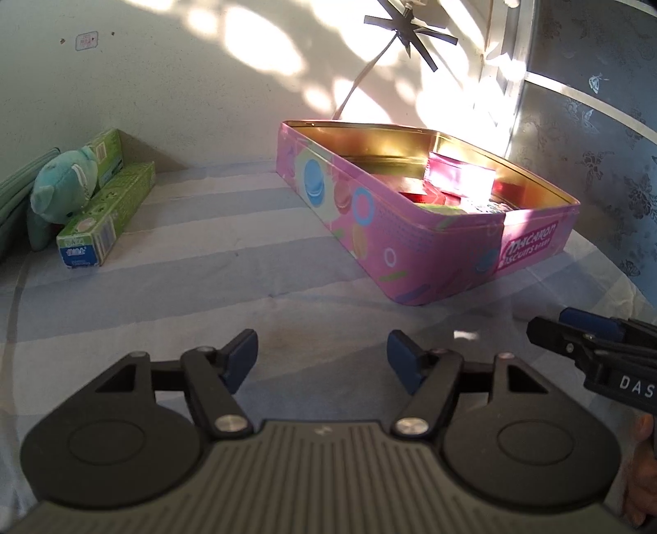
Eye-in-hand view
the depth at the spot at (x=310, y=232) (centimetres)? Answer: 27.9 cm from the camera.
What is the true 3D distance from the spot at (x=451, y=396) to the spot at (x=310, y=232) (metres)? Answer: About 0.222 m, straight-line.
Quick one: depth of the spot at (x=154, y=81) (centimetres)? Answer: I'd estimate 31.6 cm.
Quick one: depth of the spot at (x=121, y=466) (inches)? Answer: Maybe 1.6 in.
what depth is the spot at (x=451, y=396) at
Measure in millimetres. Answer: Looks like 72 mm.
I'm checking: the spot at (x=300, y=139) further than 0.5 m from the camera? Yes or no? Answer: No
